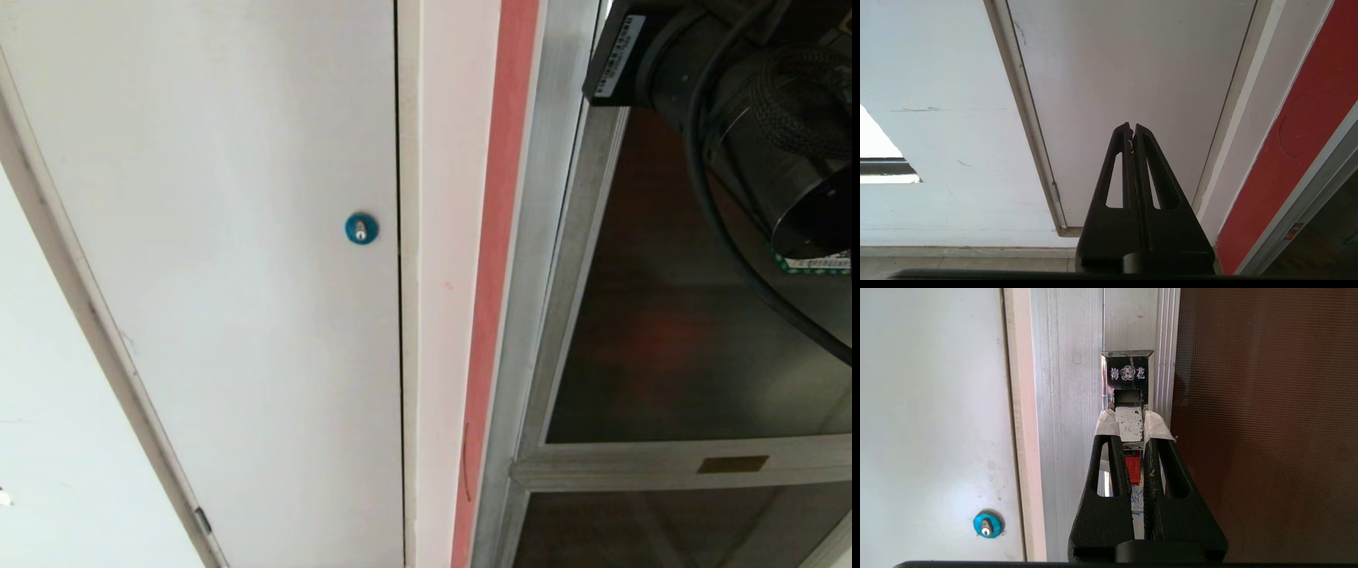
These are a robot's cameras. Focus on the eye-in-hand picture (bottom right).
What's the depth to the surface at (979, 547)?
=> Approximately 11.2 in.
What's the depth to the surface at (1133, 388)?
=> Approximately 5.8 in.
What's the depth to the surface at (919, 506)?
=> Approximately 10.9 in.
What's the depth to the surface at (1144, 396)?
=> Approximately 5.7 in.
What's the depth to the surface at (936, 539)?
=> Approximately 11.4 in.
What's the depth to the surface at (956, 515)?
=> Approximately 10.9 in.
